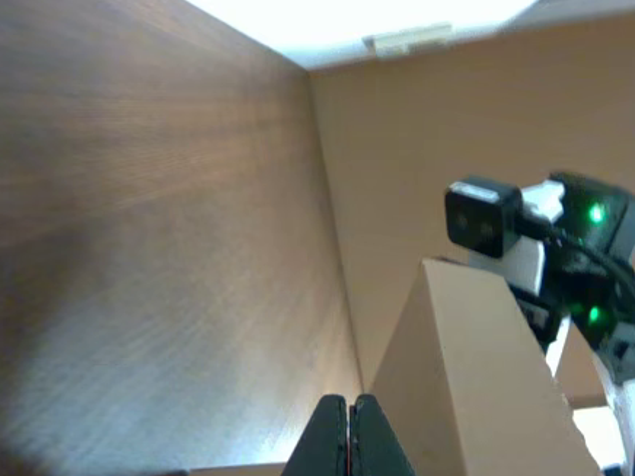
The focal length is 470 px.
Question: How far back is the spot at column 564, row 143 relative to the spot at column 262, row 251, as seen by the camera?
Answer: 391 mm

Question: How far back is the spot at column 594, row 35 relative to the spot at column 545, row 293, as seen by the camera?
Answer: 548 mm

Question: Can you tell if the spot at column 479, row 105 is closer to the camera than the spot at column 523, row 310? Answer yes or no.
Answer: no

